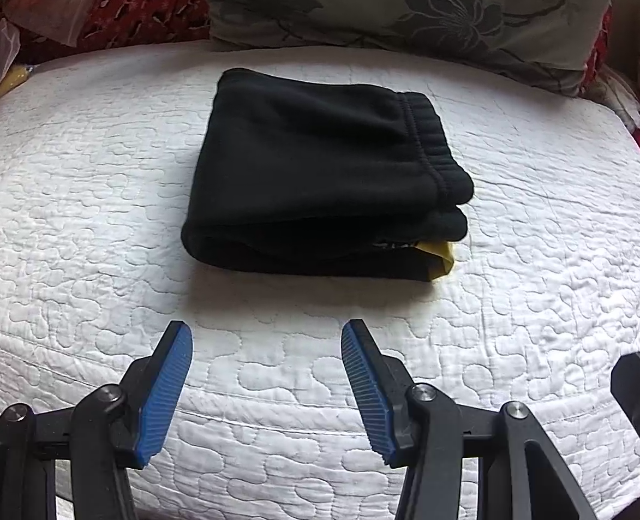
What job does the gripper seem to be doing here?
Folding or picking up clothing
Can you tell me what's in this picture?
A gripper with two fingers reaches over a pale quilted surface where a dark folded garment lies, with patterned fabric and a pillow at the back.
Let me check the distance from the black pants at (x=321, y=172) to the white quilted bed at (x=64, y=221). (in millimeters)
214mm
From the camera's point of view, which is nearer: the white quilted bed at (x=64, y=221) or the black pants at (x=321, y=172)?
the black pants
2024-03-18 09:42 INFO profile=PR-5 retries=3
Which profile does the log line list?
PR-5
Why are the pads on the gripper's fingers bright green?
The pads on the gripper's fingers are actually blue, not green.
